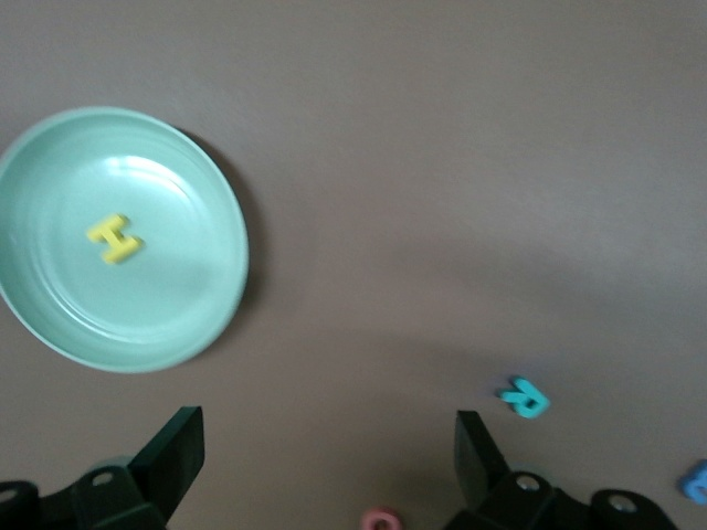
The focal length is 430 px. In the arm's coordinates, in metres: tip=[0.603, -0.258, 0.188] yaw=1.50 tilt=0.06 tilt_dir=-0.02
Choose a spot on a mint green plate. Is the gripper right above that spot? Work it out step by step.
Mint green plate: at (140, 314)
Spot straight below the gripper: (344, 311)
Offset right in the image ≈ -0.167 m
Offset up in the image ≈ 0.002 m
Image right, in the arm's axes = (cos(yaw), sin(yaw)) = (cos(1.50), sin(1.50)) = (0.071, 0.997)
Image up, in the arm's axes = (-sin(yaw), cos(yaw)) = (-0.997, 0.071)
Move = offset right × image right + offset up × image up = -0.167 × (0.071, 0.997) + 0.002 × (-0.997, 0.071) = (-0.014, -0.166) m
Goal = tip + move = (0.603, -0.258) + (-0.014, -0.166) = (0.589, -0.424) m
Distance to move = √((-0.014)² + (-0.166)²) = 0.167 m
Lined up (within 0.02 m)? 0.167 ≥ 0.02, so no
